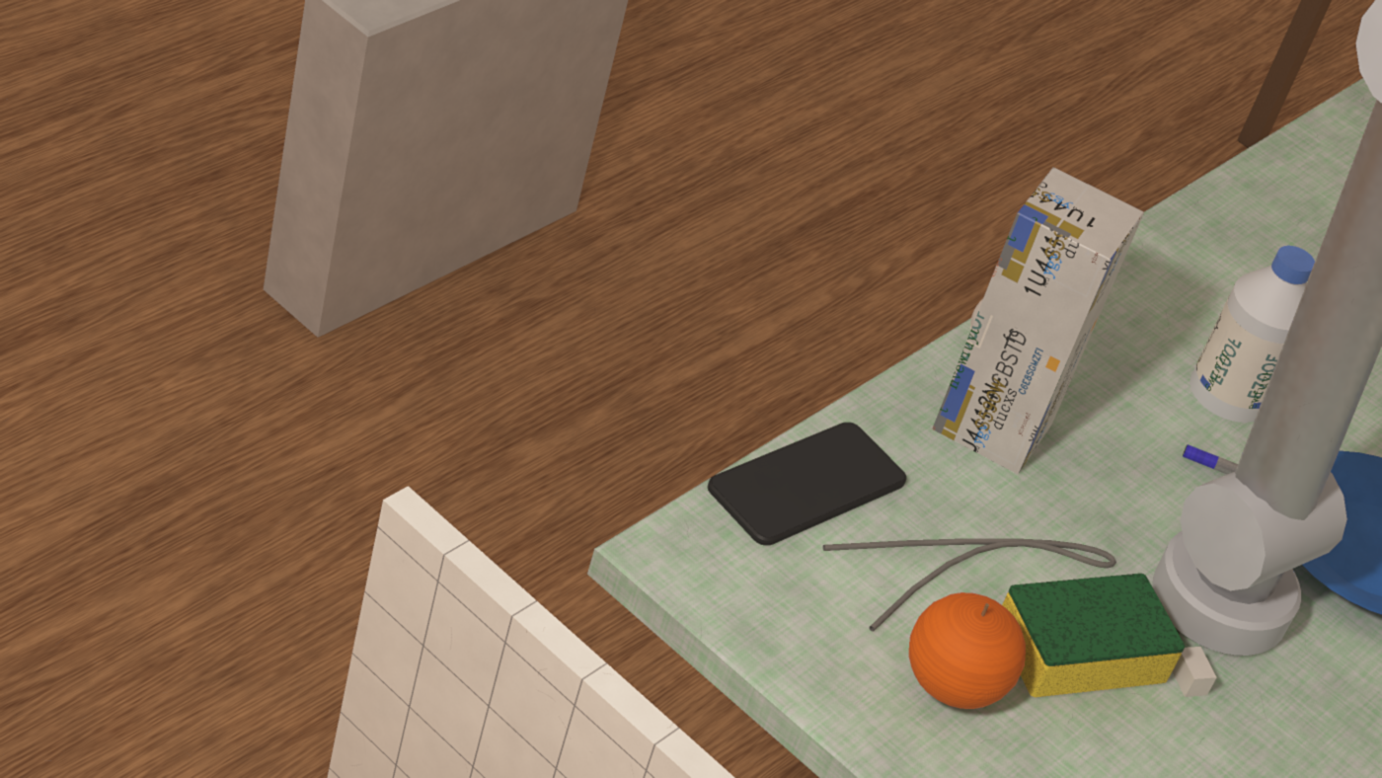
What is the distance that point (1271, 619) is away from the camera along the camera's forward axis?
1.828 m

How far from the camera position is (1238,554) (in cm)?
178.7

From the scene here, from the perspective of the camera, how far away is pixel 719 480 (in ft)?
6.057

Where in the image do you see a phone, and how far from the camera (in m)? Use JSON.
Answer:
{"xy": [806, 483], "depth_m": 1.864}

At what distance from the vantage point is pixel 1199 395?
2.041 metres

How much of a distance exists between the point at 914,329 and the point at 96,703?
49.33 inches

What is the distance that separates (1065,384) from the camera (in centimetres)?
192.9

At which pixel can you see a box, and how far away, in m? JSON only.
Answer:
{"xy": [1036, 318], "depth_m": 1.847}

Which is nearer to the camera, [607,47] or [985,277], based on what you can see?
[607,47]

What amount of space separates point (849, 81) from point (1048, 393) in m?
2.019

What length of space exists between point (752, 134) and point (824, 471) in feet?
6.121

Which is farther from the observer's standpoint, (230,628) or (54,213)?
(54,213)

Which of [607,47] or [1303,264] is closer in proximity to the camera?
[1303,264]

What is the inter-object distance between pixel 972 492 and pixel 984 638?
0.223 metres

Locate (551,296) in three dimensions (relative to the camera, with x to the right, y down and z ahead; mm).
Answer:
(-180, -119, 3343)

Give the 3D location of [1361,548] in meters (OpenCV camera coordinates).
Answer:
(0.505, 0.120, 1.952)

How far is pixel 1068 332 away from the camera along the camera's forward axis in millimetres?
1841

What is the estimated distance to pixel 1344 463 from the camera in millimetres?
2000

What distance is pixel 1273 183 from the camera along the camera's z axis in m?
2.288
